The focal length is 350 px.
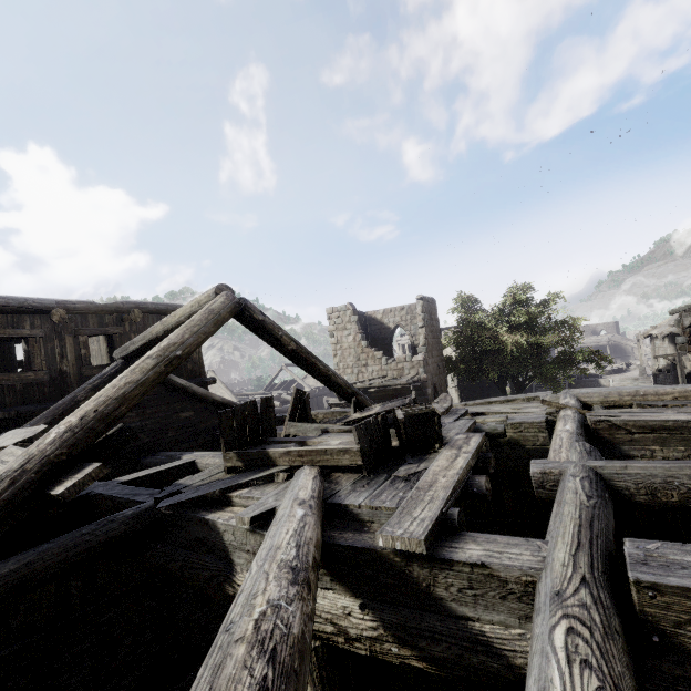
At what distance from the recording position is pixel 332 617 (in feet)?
9.49

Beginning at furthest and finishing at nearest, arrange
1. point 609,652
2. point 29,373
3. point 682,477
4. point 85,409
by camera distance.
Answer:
point 29,373
point 85,409
point 682,477
point 609,652

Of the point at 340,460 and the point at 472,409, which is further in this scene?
the point at 472,409

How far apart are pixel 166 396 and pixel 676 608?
10.4 m

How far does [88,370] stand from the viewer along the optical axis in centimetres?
1064

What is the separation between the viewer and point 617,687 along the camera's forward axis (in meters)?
1.37

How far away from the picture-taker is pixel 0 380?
8989 millimetres

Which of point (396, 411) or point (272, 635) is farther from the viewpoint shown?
point (396, 411)

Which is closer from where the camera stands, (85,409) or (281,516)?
(281,516)

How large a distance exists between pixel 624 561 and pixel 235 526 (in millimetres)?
8235

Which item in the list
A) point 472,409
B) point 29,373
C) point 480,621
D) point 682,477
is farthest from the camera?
point 29,373

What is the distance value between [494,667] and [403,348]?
137ft

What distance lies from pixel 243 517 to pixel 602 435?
5166mm

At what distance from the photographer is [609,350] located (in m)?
54.3

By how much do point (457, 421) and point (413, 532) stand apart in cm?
358

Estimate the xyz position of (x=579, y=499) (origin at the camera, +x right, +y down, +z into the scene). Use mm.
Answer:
(1904, 1257, 2863)

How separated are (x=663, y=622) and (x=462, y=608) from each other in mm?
1094

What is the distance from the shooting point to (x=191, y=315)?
6920 mm

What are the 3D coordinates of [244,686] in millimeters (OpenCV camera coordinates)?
(-342, 1157, 1207)

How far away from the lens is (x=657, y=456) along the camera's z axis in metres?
4.87

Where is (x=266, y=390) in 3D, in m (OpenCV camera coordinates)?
(-9.62, 5.54, 43.40)

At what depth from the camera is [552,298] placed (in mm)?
25818

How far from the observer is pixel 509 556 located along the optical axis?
2.36 m
